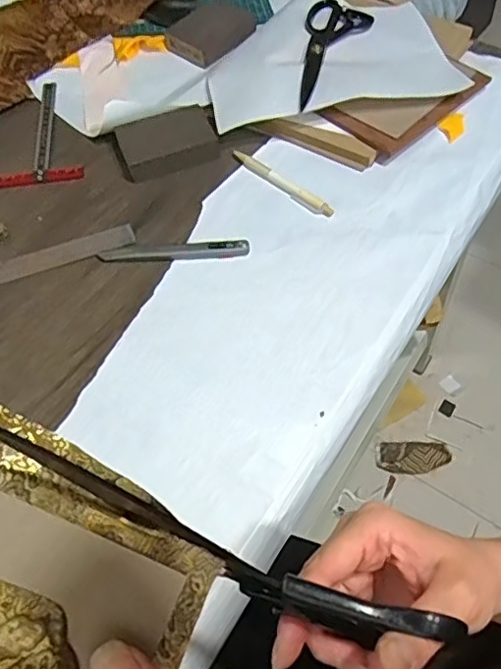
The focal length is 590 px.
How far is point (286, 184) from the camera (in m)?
0.616
